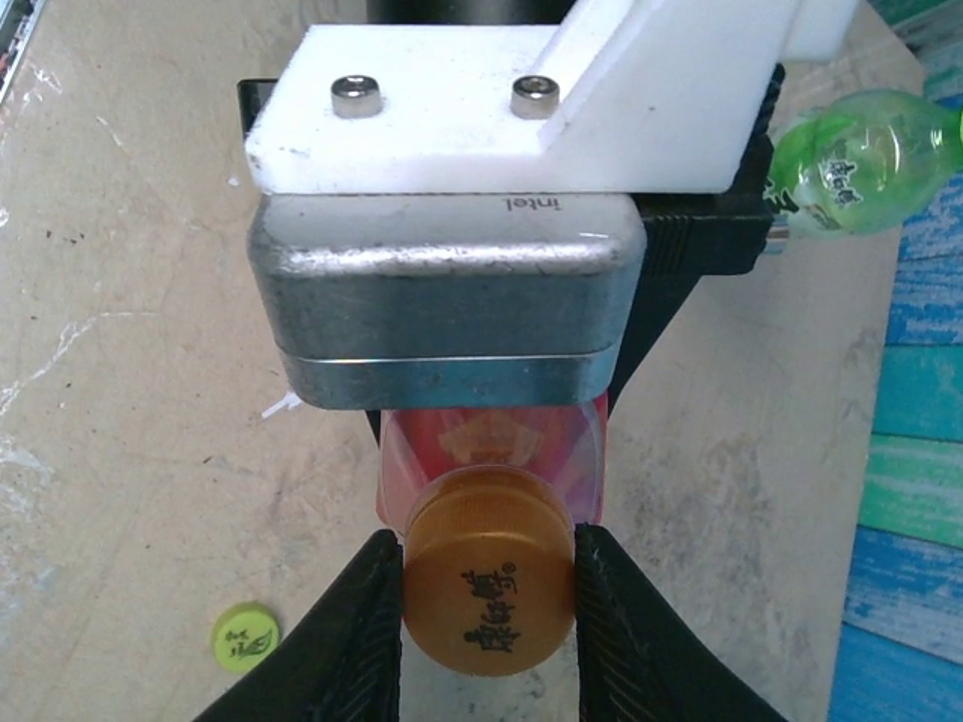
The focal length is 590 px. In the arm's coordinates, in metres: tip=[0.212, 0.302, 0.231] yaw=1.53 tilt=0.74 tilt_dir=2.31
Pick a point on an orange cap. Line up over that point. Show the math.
Orange cap: at (489, 548)
Going straight down, the gripper lands at: (490, 558)
Offset right in the picture: about -0.003 m
Offset up in the picture: about 0.004 m
Picture right, in the arm's axes = (cos(yaw), sin(yaw)) = (cos(1.53), sin(1.53)) = (0.041, 0.999)
Picture up, in the arm's axes = (-sin(yaw), cos(yaw)) = (-0.999, 0.041)
Move = offset right * picture right + offset up * picture up = -0.003 * (0.041, 0.999) + 0.004 * (-0.999, 0.041) = (-0.004, -0.003) m
Goal = tip + move = (0.212, 0.302) + (-0.004, -0.003) = (0.208, 0.299) m
Distance to move = sqrt((-0.004)^2 + (-0.003)^2) = 0.005 m
Lined up before moving (within 0.02 m)? 0.005 < 0.02, so yes
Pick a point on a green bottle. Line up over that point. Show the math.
Green bottle: at (861, 164)
Going straight down, the gripper lands at: (490, 558)
Offset right in the picture: about 0.232 m
Offset up in the picture: about 0.120 m
Picture right, in the arm's axes = (cos(yaw), sin(yaw)) = (cos(1.53), sin(1.53)) = (0.041, 0.999)
Picture up, in the arm's axes = (-sin(yaw), cos(yaw)) = (-0.999, 0.041)
Move = offset right * picture right + offset up * picture up = 0.232 * (0.041, 0.999) + 0.120 * (-0.999, 0.041) = (-0.110, 0.237) m
Goal = tip + move = (0.212, 0.302) + (-0.110, 0.237) = (0.102, 0.539) m
Distance to move = sqrt((-0.110)^2 + 0.237^2) = 0.261 m
Lined up before moving (within 0.02 m)? 0.261 >= 0.02, so no
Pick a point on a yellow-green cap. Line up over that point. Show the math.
Yellow-green cap: at (246, 635)
Going straight down, the gripper lands at: (490, 558)
Offset right in the picture: about -0.001 m
Offset up in the picture: about -0.097 m
Picture right, in the arm's axes = (cos(yaw), sin(yaw)) = (cos(1.53), sin(1.53)) = (0.041, 0.999)
Picture up, in the arm's axes = (-sin(yaw), cos(yaw)) = (-0.999, 0.041)
Move = offset right * picture right + offset up * picture up = -0.001 * (0.041, 0.999) + (-0.097) * (-0.999, 0.041) = (0.097, -0.005) m
Goal = tip + move = (0.212, 0.302) + (0.097, -0.005) = (0.309, 0.297) m
Distance to move = sqrt(0.097^2 + (-0.005)^2) = 0.097 m
Lined up before moving (within 0.02 m)? 0.097 >= 0.02, so no
